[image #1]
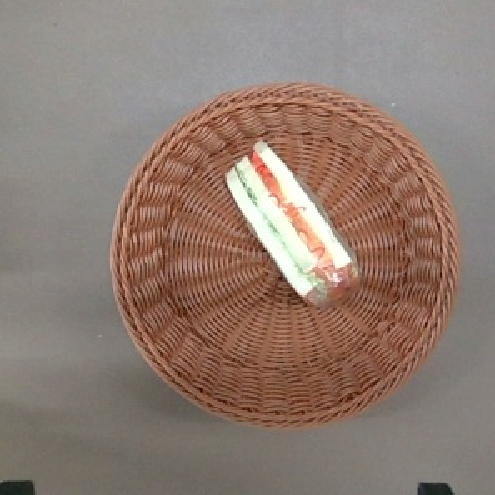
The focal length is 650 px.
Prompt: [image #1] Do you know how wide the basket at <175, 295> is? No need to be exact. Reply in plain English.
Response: 29 centimetres, roughly.

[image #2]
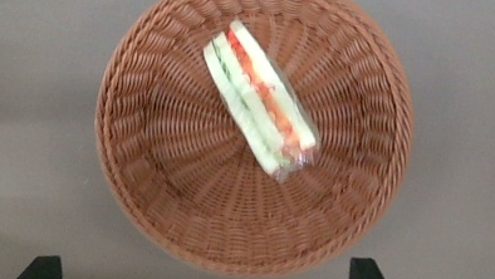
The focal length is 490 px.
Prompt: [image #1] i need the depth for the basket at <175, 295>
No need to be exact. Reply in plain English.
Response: About 59 centimetres.

